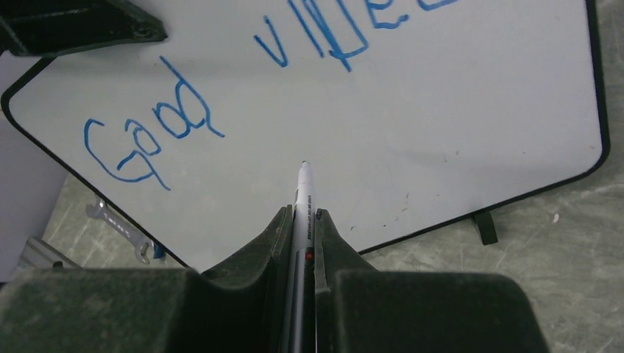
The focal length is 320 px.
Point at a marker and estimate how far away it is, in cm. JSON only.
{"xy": [297, 330], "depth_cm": 8.3}
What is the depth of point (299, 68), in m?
0.24
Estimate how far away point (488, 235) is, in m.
0.29
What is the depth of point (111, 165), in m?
0.29
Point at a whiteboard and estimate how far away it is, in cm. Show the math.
Pixel: (427, 95)
Edge pixels: (29, 134), (605, 134)
Span in the image = 605 − 29 = 576 px
True span ≈ 48.5 cm
Depth = focal length × true span / span in the image = 320 × 48.5 / 576 = 26.9 cm
